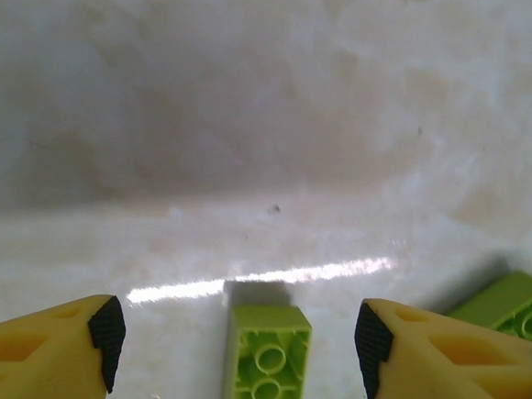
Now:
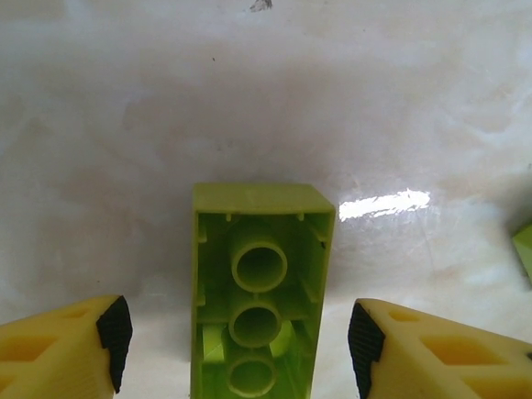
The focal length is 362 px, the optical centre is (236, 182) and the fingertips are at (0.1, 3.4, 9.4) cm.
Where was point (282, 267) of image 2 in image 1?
[282, 359]
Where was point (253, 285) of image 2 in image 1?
[266, 368]
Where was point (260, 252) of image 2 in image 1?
[271, 351]
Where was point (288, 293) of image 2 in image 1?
[284, 371]
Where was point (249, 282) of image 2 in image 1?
[264, 366]
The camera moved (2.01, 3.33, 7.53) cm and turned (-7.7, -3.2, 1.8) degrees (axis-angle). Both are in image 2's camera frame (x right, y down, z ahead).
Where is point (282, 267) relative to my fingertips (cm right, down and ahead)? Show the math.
Same point in image 1: (282, 359)
Lens distortion: small
Without the rotation = (282, 359) rotated by (7.7, 3.2, -1.8) degrees = (304, 302)
Disparity in y = 302 − 267 = 35 px
Pixels from centre = 302 − 182 = 120 px
Depth = (focal length × move down − pixels from centre × move ahead) ÷ disparity = (362 × 3.33 − 120 × 7.53) ÷ 35 = (1205.46 − 903.6) ÷ 35 = 301.86 ÷ 35 = 8.6 cm
Right of the camera = (x − centre x) × depth ÷ focal length = (282 − 236) × 8.6 ÷ 362 = 1.1 cm
Down from the camera = (y − centre y) × depth ÷ focal length = (267 − 182) × 8.6 ÷ 362 = 2.0 cm
Offset = (right, down, depth) − fingertips = (1.1, 2.0, 8.6) − (0.1, 3.4, 9.4) = (1.0, -1.4, -0.8) cm
Between the fingers? maybe
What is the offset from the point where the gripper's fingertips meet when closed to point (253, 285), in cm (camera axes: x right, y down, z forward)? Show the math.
Same point in image 1: (266, 368)
Lens distortion: small
Without the rotation = (266, 368) rotated by (7.7, 3.2, -1.8) degrees = (289, 310)
Disparity in x = 289 − 253 = 36 px
Pixels from centre = 289 − 236 = 53 px
Depth = (focal length × move right − pixels from centre × move ahead) ÷ disparity = (362 × 2.01 − 53 × 7.53) ÷ 36 = (727.62 − 399.09) ÷ 36 = 328.53 ÷ 36 = 9.1 cm
Right of the camera = (x − centre x) × depth ÷ focal length = (253 − 236) × 9.1 ÷ 362 = 0.4 cm
Down from the camera = (y − centre y) × depth ÷ focal length = (285 − 182) × 9.1 ÷ 362 = 2.6 cm
Offset = (right, down, depth) − fingertips = (0.4, 2.6, 9.1) − (0.1, 3.4, 9.4) = (0.3, -0.8, -0.3) cm
Between the fingers? yes
